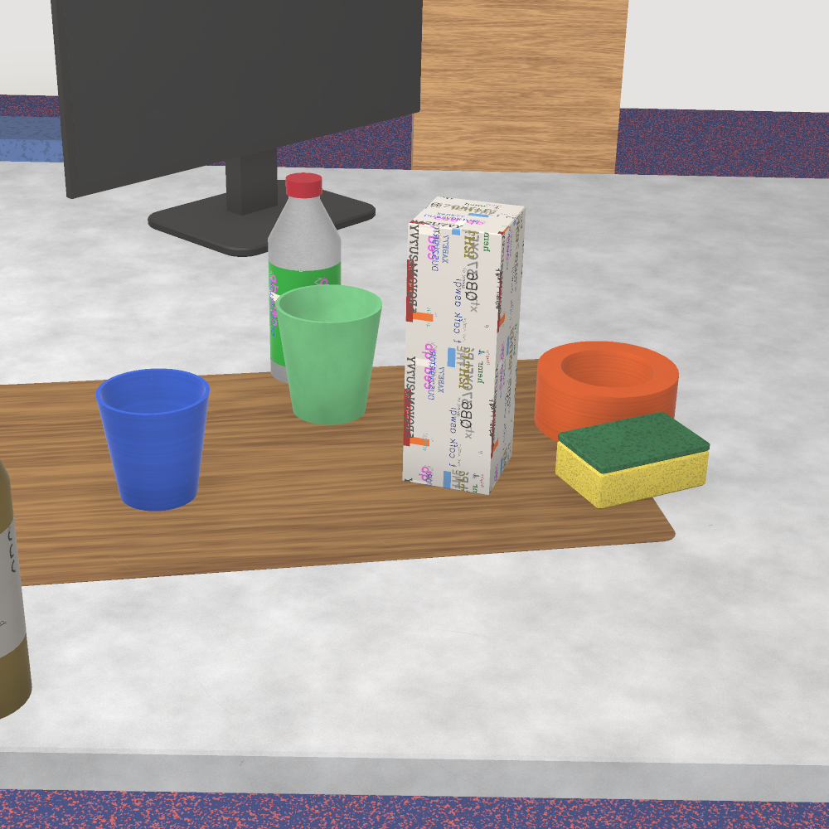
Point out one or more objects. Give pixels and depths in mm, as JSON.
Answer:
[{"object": "cup", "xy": [328, 350], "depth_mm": 1153}, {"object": "monitor", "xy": [225, 98], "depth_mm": 1564}]

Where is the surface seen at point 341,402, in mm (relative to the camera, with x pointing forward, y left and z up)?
(1182, 59, 10)

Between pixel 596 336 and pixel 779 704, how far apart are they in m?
0.566

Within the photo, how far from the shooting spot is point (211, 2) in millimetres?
1511

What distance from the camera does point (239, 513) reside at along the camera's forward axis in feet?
3.468

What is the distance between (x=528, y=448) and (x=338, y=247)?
23.5 centimetres

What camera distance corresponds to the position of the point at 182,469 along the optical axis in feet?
3.437

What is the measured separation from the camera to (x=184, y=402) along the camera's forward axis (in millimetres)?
1083

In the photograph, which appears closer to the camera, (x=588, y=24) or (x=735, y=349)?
(x=735, y=349)

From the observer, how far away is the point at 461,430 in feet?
3.523

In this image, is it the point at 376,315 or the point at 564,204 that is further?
the point at 564,204

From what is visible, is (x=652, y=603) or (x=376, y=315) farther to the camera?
(x=376, y=315)

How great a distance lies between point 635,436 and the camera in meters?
1.104

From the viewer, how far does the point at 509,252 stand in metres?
1.033

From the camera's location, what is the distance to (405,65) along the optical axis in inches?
69.27

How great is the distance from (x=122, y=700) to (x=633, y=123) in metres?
4.734

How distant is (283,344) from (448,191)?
2.159 ft

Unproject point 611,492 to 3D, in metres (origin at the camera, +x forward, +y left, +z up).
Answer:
(1.070, -0.143, -0.056)
